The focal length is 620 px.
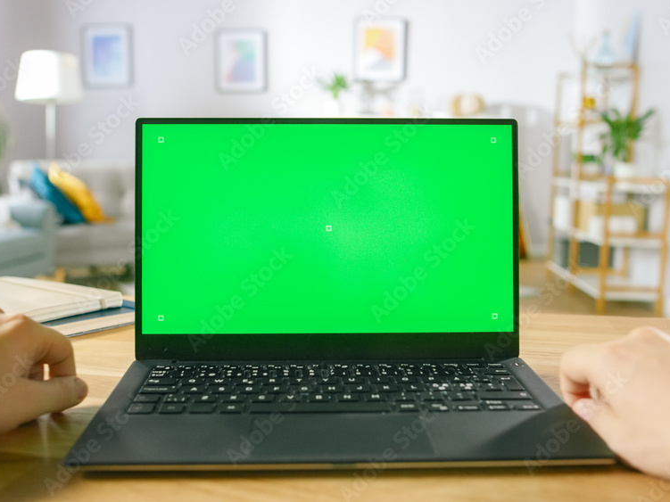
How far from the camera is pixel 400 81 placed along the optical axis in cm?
544

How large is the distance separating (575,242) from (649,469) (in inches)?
152

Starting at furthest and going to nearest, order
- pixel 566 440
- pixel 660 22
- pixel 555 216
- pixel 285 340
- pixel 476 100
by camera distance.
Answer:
pixel 476 100 → pixel 555 216 → pixel 660 22 → pixel 285 340 → pixel 566 440

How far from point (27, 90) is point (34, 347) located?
4439 millimetres

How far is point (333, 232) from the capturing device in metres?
0.69

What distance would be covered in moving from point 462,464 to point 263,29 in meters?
5.46

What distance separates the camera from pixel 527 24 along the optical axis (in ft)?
17.3

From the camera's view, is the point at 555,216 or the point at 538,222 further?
the point at 538,222

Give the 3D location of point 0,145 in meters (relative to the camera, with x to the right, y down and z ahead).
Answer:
(-2.59, -0.81, 4.74)

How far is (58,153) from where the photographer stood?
566cm

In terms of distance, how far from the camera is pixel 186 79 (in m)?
5.54

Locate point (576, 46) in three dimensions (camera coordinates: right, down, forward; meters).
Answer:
(1.91, -1.61, 4.93)

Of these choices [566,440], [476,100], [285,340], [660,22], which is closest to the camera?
[566,440]

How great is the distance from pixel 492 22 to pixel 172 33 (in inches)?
110

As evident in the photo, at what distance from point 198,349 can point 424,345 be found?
0.81 feet

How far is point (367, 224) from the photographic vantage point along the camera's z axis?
686mm

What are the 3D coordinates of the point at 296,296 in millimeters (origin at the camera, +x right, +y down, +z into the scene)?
(-42, 50, 682)

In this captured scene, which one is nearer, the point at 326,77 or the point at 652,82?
the point at 652,82

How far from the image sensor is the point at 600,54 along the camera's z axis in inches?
147

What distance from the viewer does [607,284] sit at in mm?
3677

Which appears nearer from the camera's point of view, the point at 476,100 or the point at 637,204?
the point at 637,204

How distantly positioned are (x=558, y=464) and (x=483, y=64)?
17.5 feet

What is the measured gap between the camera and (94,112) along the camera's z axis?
18.4 feet
